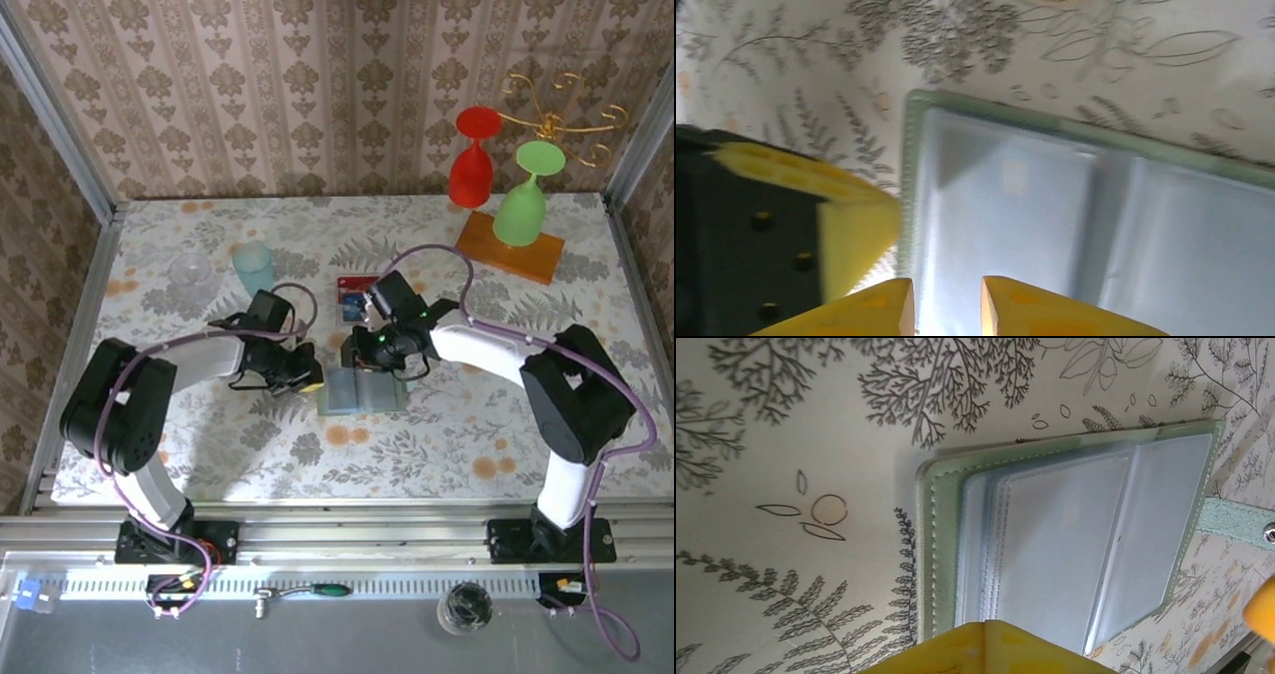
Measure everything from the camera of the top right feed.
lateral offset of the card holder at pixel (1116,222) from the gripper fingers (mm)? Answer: right: 49 millimetres
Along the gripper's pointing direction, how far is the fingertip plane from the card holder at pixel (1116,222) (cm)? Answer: 3.1 centimetres
